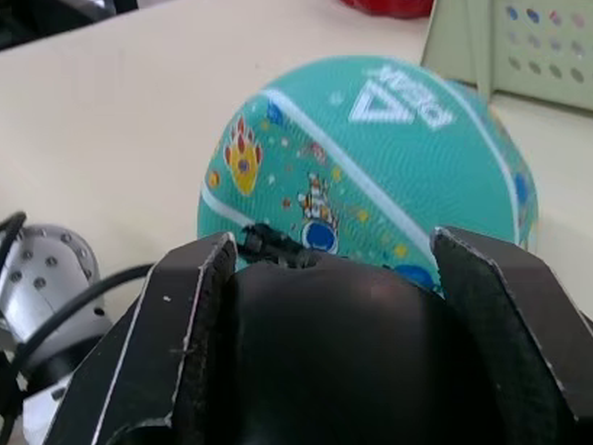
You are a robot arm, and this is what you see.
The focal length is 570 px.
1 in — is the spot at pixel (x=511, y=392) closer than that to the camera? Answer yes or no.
No.
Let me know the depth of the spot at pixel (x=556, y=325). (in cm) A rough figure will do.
Approximately 6 cm.
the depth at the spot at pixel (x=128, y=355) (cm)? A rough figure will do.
It's 6 cm away.
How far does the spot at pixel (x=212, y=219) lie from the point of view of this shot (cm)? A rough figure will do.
About 28 cm from the camera.
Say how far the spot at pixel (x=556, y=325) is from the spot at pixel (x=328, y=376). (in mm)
Just about 27 mm.
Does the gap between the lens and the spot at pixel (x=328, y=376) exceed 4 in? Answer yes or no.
No.
